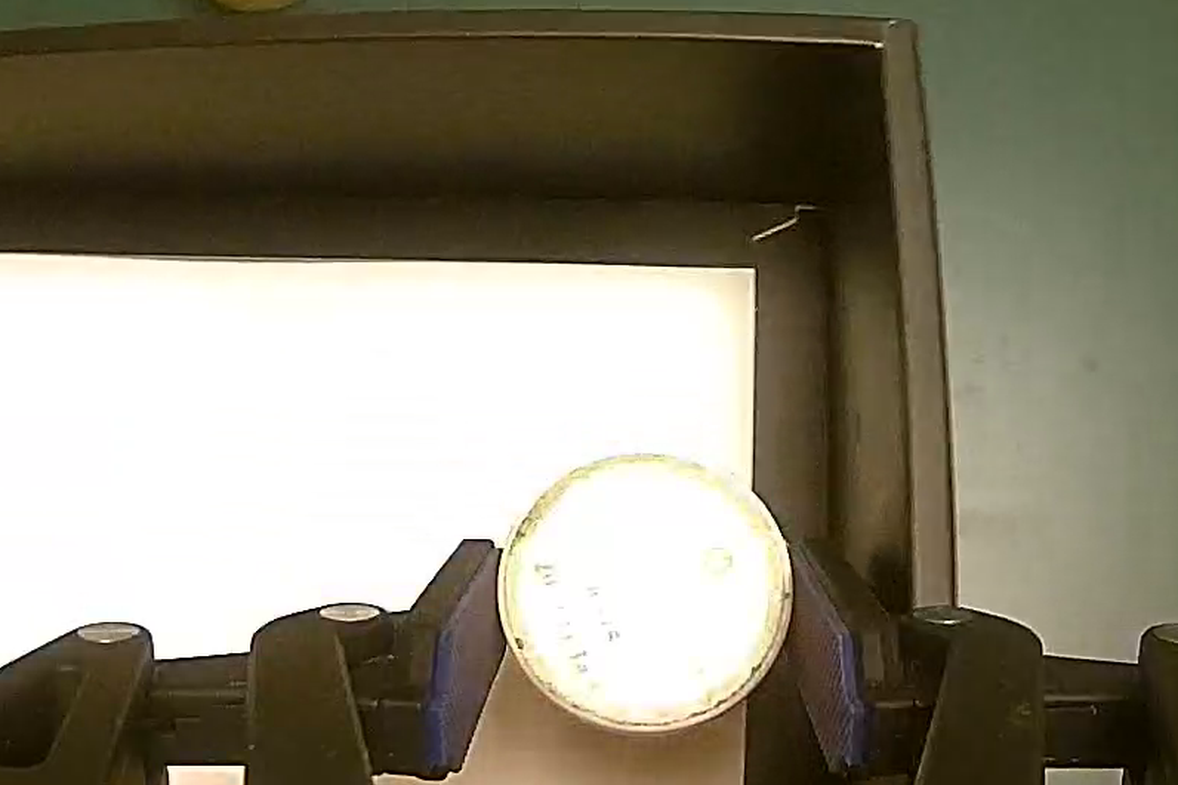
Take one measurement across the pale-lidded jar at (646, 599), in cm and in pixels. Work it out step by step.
Real size ≈ 3.5 cm
Endpoints: (646, 453), (646, 733)
Size in pixels = 733 − 453 = 280 px
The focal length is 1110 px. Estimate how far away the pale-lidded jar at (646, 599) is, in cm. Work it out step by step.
Depth = focal length × real size / size in pixels = 1110 × 3.5 / 280 = 13.9 cm
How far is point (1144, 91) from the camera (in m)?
0.243
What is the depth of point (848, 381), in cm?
18.9
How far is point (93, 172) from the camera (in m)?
0.216
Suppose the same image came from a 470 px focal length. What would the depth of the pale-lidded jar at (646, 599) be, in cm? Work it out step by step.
Depth = focal length × real size / size in pixels = 470 × 3.5 / 280 = 5.9 cm
